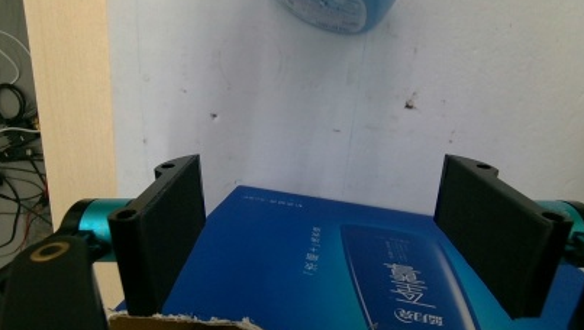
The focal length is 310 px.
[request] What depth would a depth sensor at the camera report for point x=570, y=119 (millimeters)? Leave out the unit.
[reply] 227
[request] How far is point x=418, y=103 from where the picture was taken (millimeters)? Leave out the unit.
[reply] 238
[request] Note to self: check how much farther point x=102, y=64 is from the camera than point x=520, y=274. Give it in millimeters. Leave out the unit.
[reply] 201
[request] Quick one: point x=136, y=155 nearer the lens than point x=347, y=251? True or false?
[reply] False.
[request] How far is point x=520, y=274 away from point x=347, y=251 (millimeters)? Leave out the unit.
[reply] 116
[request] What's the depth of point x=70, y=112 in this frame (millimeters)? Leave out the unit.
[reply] 291
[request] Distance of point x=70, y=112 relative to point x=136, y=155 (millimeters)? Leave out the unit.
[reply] 81
